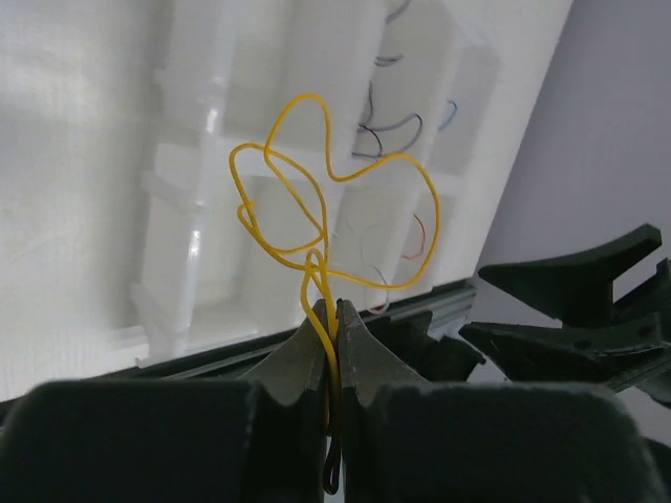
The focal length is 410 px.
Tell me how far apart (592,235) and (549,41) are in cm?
35.8

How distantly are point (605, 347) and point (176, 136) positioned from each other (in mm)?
296

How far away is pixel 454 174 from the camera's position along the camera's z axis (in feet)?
1.643

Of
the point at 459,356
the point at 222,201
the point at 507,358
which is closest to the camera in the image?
the point at 507,358

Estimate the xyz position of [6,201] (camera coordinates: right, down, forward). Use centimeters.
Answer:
(-19.8, -3.4, 24.3)

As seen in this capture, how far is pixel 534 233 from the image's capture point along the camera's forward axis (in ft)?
2.748

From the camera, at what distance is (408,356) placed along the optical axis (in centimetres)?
65.7

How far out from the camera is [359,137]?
0.444 meters

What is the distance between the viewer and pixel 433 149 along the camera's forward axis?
0.522 metres

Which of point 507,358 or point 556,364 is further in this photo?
point 507,358

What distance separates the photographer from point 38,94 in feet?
0.767

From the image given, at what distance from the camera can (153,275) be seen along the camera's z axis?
0.995 ft

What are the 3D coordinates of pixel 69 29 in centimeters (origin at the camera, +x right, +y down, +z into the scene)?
(-15.3, -13.0, 23.2)

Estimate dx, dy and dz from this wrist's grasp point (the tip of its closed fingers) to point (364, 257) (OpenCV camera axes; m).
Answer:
(0.030, -0.018, 0.305)

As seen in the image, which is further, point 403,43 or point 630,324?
point 403,43

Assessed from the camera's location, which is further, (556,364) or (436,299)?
(436,299)

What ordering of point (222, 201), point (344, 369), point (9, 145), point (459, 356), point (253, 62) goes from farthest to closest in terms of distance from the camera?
point (459, 356) → point (222, 201) → point (253, 62) → point (9, 145) → point (344, 369)

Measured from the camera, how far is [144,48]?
26.3 cm

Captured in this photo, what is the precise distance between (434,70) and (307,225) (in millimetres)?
194

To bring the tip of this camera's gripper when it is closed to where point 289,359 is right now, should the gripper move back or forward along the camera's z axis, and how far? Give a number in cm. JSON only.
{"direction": "back", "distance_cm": 6.2}

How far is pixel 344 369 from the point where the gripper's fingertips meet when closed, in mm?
67

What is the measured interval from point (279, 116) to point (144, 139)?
111 mm

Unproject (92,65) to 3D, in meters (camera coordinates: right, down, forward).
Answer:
(-0.149, -0.117, 0.247)

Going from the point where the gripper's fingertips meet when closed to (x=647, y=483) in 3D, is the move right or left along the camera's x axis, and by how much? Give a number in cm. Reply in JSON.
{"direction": "right", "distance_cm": 2.3}

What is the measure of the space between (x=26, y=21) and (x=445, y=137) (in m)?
0.420

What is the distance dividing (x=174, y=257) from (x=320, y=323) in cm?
19.0

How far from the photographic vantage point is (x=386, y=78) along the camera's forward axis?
0.422 meters
